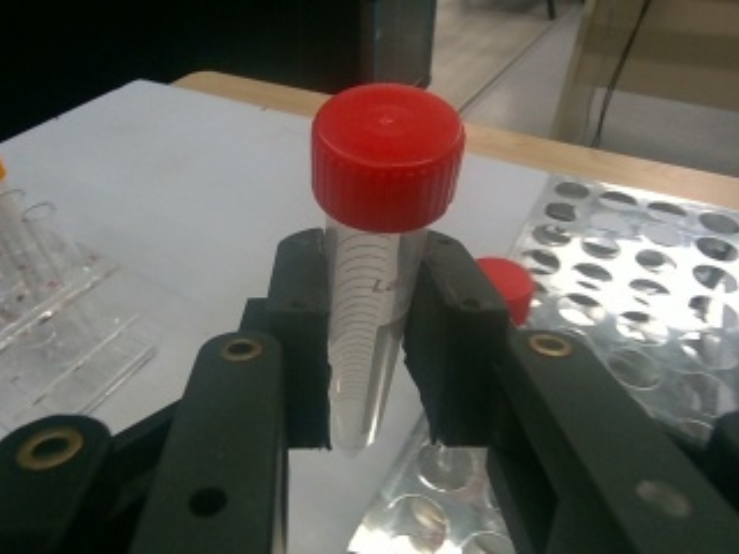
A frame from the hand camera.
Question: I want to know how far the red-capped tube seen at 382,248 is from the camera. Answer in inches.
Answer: 3.0 inches

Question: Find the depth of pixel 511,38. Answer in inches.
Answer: 113.6 inches

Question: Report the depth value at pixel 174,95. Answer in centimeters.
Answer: 57.8 centimeters

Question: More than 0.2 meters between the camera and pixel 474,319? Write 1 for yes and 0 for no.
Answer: 0

